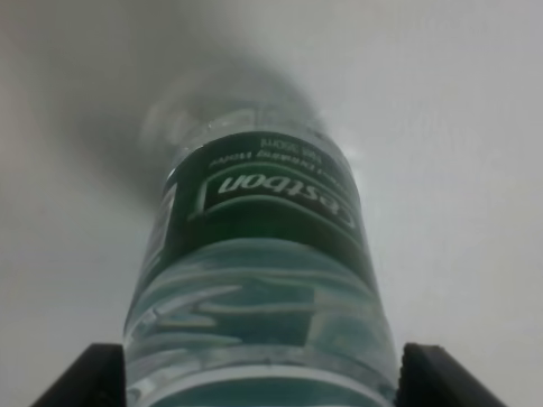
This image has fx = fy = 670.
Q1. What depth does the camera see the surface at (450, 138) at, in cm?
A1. 22.7cm

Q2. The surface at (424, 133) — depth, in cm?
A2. 22.6cm

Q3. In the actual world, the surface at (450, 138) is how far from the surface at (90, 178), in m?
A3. 0.119m

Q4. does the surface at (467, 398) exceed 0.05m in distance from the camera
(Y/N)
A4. Y

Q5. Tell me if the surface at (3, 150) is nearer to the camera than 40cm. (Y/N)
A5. Y

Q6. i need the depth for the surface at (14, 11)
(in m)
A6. 0.201m

